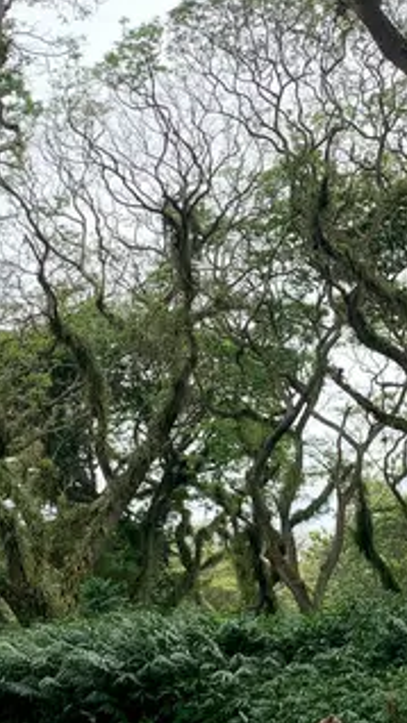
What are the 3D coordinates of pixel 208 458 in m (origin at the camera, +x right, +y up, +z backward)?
(0.09, -1.93, -22.45)

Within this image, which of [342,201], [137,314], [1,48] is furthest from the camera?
[137,314]

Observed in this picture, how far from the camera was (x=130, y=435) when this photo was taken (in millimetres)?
24719

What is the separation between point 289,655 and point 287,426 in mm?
7059

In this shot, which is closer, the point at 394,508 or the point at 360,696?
the point at 360,696

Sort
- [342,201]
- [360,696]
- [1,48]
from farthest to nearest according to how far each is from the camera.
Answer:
[342,201] > [1,48] > [360,696]

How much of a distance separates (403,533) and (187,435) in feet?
26.2

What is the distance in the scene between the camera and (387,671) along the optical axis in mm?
10855

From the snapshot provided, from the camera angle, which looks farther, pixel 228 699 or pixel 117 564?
pixel 117 564

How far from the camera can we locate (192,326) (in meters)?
18.4

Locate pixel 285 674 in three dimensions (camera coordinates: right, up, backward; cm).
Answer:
(85, -326, -1172)

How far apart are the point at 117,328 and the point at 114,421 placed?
128 inches

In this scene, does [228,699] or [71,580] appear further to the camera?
[71,580]

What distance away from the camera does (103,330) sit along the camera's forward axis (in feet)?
75.7

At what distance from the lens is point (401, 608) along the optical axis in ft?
42.8

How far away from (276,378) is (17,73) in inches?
295

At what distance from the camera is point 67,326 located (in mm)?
18952

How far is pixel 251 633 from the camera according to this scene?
1301 cm

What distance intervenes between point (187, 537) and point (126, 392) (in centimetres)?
369

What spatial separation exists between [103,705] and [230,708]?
4.96 feet

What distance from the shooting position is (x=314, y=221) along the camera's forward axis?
1579 centimetres

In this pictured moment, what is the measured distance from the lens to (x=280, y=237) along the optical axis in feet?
69.2

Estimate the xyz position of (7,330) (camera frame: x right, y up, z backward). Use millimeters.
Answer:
(-4028, 634, -23351)
